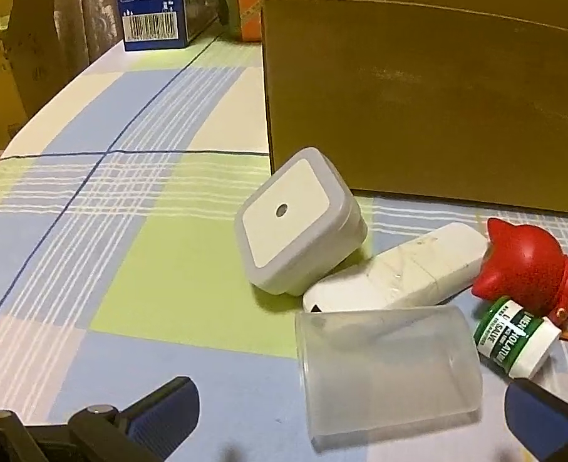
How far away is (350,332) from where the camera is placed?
18.3cm

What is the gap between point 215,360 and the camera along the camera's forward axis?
0.21m

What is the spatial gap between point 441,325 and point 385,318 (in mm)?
24

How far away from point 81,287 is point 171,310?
0.06 m

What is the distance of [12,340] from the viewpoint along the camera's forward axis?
224 millimetres

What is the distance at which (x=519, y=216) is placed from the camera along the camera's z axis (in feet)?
0.92

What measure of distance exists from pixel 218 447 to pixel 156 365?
0.176ft

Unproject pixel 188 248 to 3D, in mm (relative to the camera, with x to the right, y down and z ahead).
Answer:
(-57, 10, 273)

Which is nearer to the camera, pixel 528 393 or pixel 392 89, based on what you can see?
pixel 528 393

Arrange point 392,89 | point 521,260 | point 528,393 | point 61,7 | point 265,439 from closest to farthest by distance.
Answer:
1. point 528,393
2. point 265,439
3. point 521,260
4. point 392,89
5. point 61,7

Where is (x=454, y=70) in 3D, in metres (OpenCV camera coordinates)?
(0.089, -0.089, 0.231)

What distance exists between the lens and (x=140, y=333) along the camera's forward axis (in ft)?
0.74

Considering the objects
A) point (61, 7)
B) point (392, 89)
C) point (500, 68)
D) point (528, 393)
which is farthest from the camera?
point (61, 7)

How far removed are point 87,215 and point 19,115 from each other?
90.4cm

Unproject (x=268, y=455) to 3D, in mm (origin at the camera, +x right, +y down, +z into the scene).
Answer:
(-8, 90, 173)

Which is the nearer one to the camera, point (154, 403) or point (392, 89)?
point (154, 403)

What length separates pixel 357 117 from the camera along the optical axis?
0.871 ft

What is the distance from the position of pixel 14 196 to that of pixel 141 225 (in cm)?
13.5

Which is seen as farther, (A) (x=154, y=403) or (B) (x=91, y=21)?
(B) (x=91, y=21)

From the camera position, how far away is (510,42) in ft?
0.69

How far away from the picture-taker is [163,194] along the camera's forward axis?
0.32m

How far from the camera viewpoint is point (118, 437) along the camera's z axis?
0.268 ft

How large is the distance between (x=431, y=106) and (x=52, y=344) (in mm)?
244
